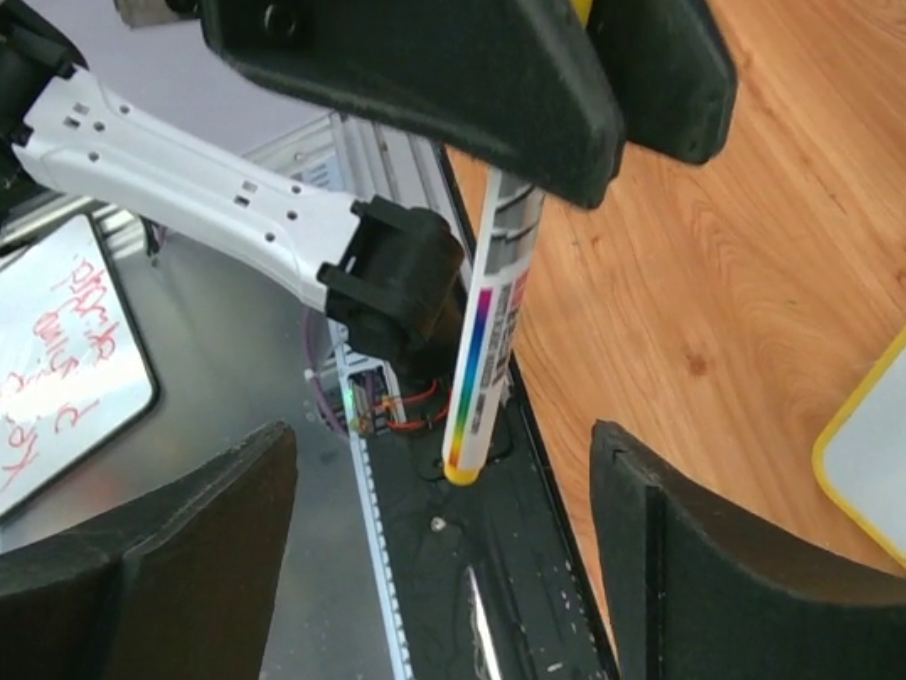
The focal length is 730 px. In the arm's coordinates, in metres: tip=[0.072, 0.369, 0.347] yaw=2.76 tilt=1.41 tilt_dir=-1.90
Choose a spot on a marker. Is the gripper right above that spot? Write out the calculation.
Marker: at (485, 394)
Going straight down, the gripper lands at: (639, 653)
Offset right in the image ≈ 0.009 m, after correcting for the viewing angle (in raw pixels, the point is left of the landing spot)
Offset up in the image ≈ 0.010 m
Image right, in the arm's axes = (cos(yaw), sin(yaw)) = (cos(2.76), sin(2.76)) = (-0.928, 0.372)
Image up, in the arm's axes = (-sin(yaw), cos(yaw)) = (-0.372, -0.928)
Move = offset right × image right + offset up × image up = 0.009 × (-0.928, 0.372) + 0.010 × (-0.372, -0.928) = (-0.012, -0.006) m
Target = tip + move = (0.072, 0.369) + (-0.012, -0.006) = (0.060, 0.363) m
Distance to move = √((-0.012)² + (-0.006)²) = 0.013 m
Lined up (within 0.02 m)? 0.013 < 0.02, so yes
